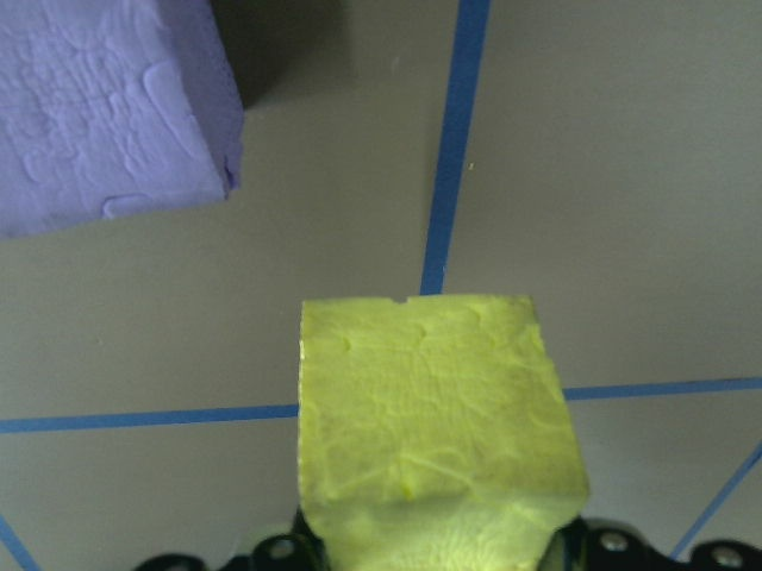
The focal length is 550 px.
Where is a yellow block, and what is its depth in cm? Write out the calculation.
Location: (436, 418)
Edge pixels: (299, 433), (574, 433)
Size in pixels = 574 − 299 = 275 px
True size ≈ 5.6 cm
Distance = focal length × true size / size in pixels = 550 × 5.6 / 275 = 11.2 cm
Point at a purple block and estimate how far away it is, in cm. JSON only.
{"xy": [108, 108], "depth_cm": 12.2}
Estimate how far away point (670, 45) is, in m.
0.186
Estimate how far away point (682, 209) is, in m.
0.231
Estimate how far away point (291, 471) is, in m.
0.319
